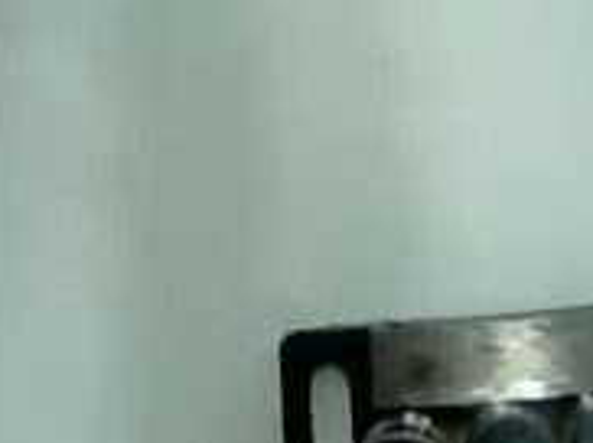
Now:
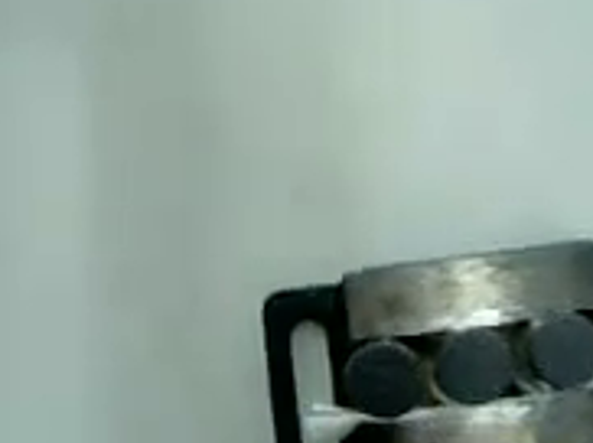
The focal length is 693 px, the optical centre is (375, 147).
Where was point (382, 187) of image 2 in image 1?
[421, 222]
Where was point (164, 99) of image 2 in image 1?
[185, 113]
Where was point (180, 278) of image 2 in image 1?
[196, 312]
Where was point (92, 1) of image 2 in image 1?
[112, 1]
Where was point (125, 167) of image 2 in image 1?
[140, 187]
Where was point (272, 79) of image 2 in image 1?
[303, 96]
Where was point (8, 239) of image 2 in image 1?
[14, 258]
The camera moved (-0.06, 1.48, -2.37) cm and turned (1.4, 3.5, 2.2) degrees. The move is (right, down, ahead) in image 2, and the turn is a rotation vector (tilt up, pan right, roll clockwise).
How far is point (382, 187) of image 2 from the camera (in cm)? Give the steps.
Match in image 1: (421, 222)
Lens distortion: small
Corrected for the turn = (421, 222) rotated by (-1.4, -3.5, -2.2) degrees = (382, 238)
Disparity in y = 238 - 187 = 51 px
Pixels from centre = 238 - 147 = 91 px
Depth = (focal length · move down - pixels from centre · move ahead) / disparity = (693 · 1.48 - 91 · (-2.37)) / 51 = (1025.64 - (-215.67)) / 51 = 1241.31 / 51 = 24.3 cm
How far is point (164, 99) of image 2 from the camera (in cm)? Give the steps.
Match in image 1: (185, 113)
Lens distortion: too large to triangulate
Estimated depth ≈ 25.2 cm
